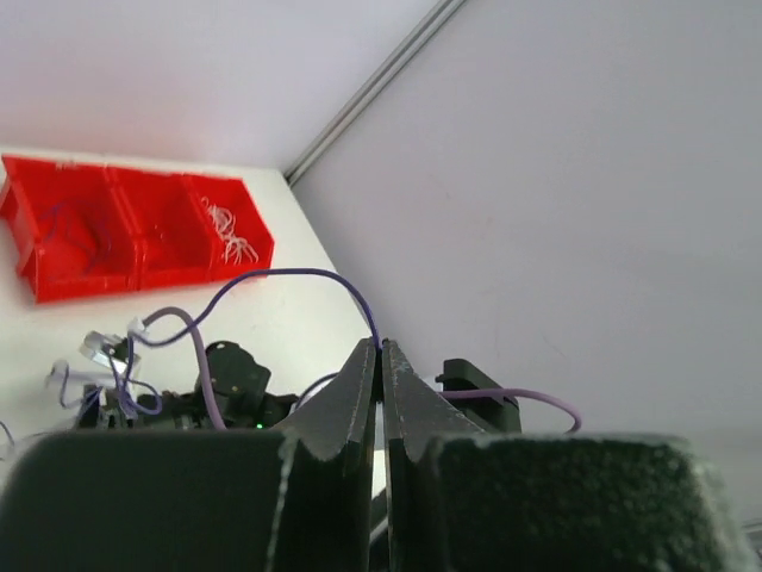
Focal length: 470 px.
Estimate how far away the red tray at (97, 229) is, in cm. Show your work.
Actual size ≈ 36.3 cm
Edges: (10, 228), (272, 245)
Size in pixels = √((272 - 10)² + (245 - 228)²) = 263 px
Depth = focal length · actual size / size in pixels = 470 · 36.3 / 263 = 64.9 cm
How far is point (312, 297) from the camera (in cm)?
93.1
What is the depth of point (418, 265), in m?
0.979
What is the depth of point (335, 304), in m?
0.968
